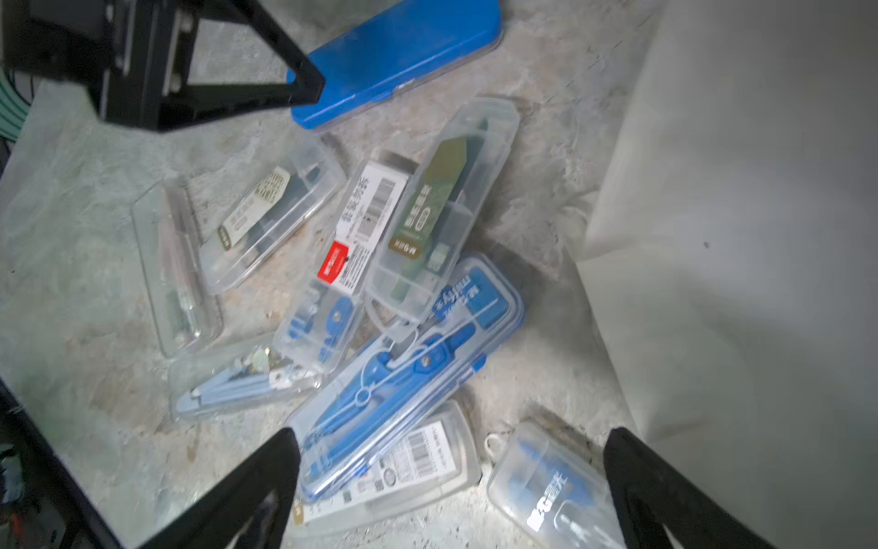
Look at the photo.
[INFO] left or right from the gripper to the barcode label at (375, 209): left
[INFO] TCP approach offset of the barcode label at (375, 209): 126 mm
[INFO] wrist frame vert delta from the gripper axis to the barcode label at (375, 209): 34 mm up
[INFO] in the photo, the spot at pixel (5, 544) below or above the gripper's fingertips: below
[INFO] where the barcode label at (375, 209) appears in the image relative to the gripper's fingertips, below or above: above
